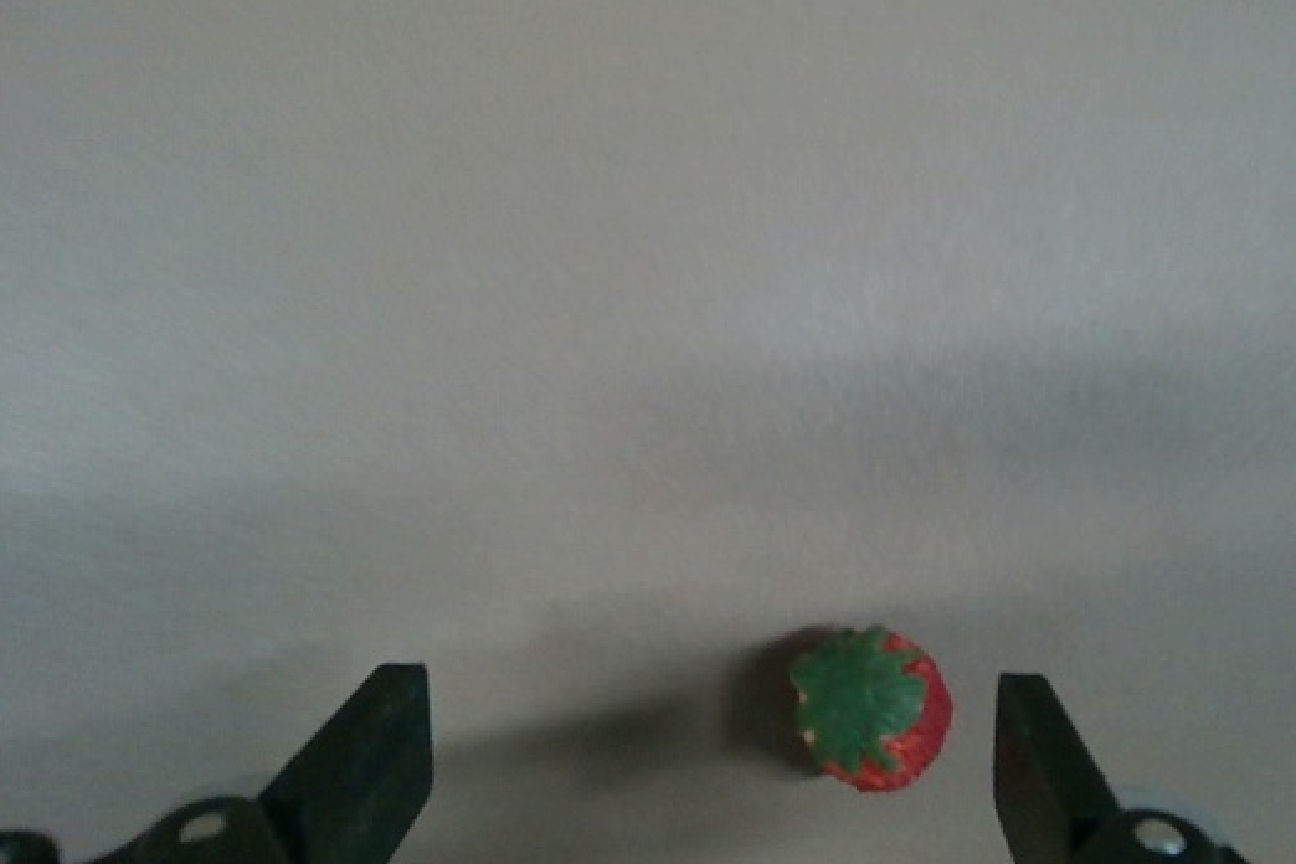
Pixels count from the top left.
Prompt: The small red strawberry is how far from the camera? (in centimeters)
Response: 18.1

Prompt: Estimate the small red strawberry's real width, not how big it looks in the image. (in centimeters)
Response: 3.0

